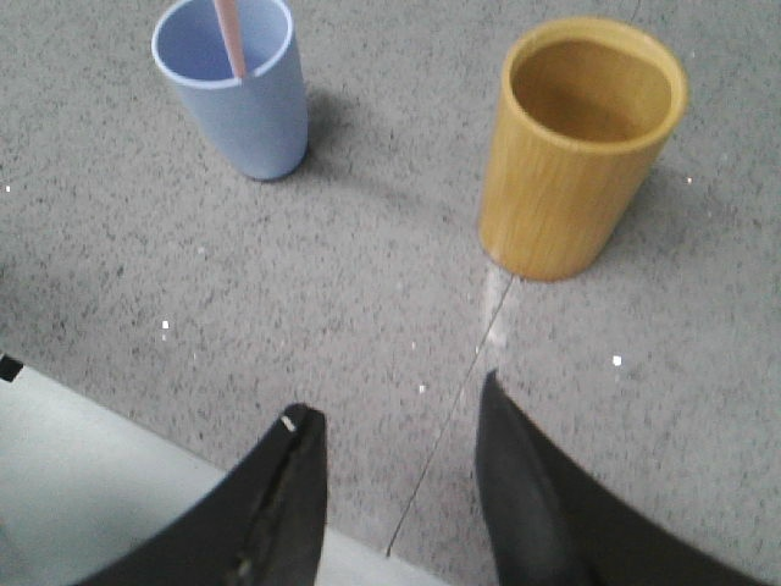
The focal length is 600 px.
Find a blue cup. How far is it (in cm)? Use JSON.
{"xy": [234, 92], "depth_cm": 32.0}
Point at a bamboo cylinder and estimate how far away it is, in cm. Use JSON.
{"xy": [580, 145], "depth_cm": 25.6}
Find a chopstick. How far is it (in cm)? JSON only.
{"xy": [228, 34], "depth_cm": 25.9}
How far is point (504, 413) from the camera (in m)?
0.103
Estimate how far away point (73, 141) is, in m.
0.443
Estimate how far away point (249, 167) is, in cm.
39.7
